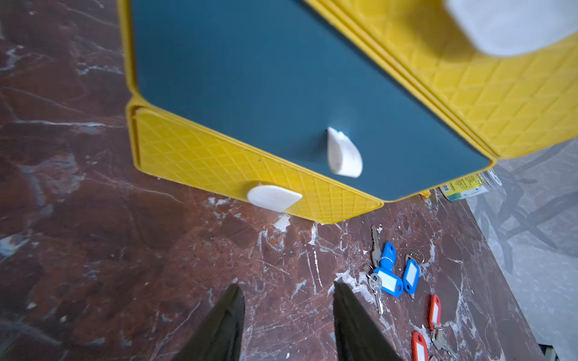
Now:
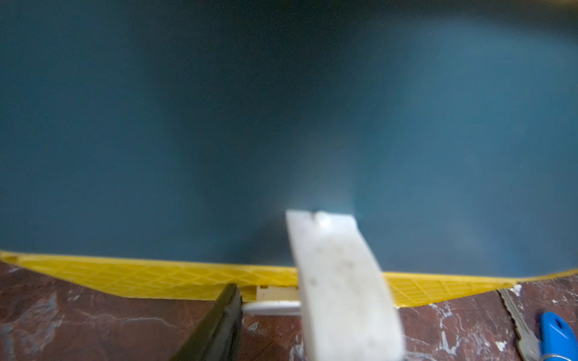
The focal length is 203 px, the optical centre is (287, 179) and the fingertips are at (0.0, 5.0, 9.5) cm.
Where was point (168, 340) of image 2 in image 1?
[178, 210]
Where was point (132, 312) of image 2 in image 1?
[147, 186]
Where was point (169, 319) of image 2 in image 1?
[178, 197]
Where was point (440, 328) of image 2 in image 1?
[340, 239]
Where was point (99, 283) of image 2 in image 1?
[155, 150]
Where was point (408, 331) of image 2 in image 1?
[324, 236]
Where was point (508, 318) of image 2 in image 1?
[371, 241]
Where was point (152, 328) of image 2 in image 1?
[165, 200]
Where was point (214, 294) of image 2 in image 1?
[222, 184]
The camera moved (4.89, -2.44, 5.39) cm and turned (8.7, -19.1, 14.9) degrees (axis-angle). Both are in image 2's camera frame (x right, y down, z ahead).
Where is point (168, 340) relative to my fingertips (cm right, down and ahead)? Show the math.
Same point in image 1: (178, 210)
Lens distortion: small
Without the rotation = (178, 210) rotated by (-8.7, 19.1, -14.9) degrees = (265, 255)
Disparity in x = 265 - 168 = 97 px
Pixels from centre = 265 - 287 = -22 px
Depth = (focal length × move right - pixels from centre × move ahead) / disparity = (203 × 4.89 - (-22) × 5.39) / 97 = (992.67 - (-118.58)) / 97 = 1111.25 / 97 = 11.5 cm
Right of the camera ≈ -6.8 cm
Down from the camera ≈ 8.6 cm
From the fingertips = (right, down, depth) - fingertips = (-6.8, 8.6, 11.5) - (0.0, 5.0, 9.5) = (-6.8, 3.6, 2.0) cm
Would closing now pinch that exact spot? no
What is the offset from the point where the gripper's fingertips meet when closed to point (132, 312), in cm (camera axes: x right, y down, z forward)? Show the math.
Same point in image 1: (147, 186)
Lens distortion: small
Without the rotation = (147, 186) rotated by (-8.7, 19.1, -14.9) degrees = (237, 238)
Disparity in x = 237 - 132 = 105 px
Pixels from centre = 237 - 287 = -50 px
Depth = (focal length × move right - pixels from centre × move ahead) / disparity = (203 × 4.89 - (-50) × 5.39) / 105 = (992.67 - (-269.5)) / 105 = 1262.17 / 105 = 12.0 cm
Right of the camera ≈ -9.2 cm
Down from the camera ≈ 7.4 cm
From the fingertips = (right, down, depth) - fingertips = (-9.2, 7.4, 12.0) - (0.0, 5.0, 9.5) = (-9.2, 2.4, 2.5) cm
Would closing now pinch that exact spot? no
